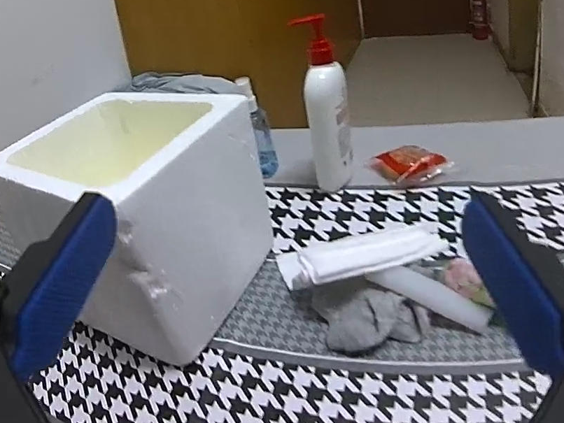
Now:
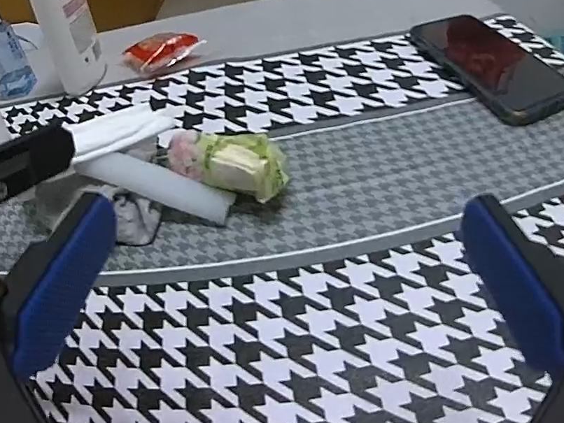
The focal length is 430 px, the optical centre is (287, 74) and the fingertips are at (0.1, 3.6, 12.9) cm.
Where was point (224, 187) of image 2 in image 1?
[487, 305]
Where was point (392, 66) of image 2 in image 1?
out of view
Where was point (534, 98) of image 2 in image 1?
out of view
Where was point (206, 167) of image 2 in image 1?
[480, 289]
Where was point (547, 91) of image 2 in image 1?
out of view
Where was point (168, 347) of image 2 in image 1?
out of view
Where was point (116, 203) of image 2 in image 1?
[396, 307]
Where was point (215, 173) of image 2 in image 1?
[485, 293]
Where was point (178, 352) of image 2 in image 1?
out of view
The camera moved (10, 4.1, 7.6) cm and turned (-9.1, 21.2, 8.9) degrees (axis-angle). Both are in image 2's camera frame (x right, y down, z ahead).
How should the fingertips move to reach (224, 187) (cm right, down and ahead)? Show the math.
In image 1: (487, 305)
Lens distortion: too large to triangulate
Estimated depth ≈ 24.9 cm
Right of the camera ≈ -3.8 cm
Down from the camera ≈ 6.8 cm
Offset = (right, down, depth) - fingertips = (-3.8, 6.8, 24.9) - (0.1, 3.6, 12.9) = (-3.9, 3.2, 12.0) cm
Would closing now pinch that exact spot? no
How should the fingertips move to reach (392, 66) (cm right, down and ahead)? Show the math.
In image 1: out of view, so can't triangulate
Estimated depth ≈ 37.4 cm
Right of the camera ≈ 9.3 cm
Down from the camera ≈ -0.7 cm
Offset = (right, down, depth) - fingertips = (9.3, -0.7, 37.4) - (0.1, 3.6, 12.9) = (9.2, -4.3, 24.5) cm
Would closing now pinch that exact spot? no
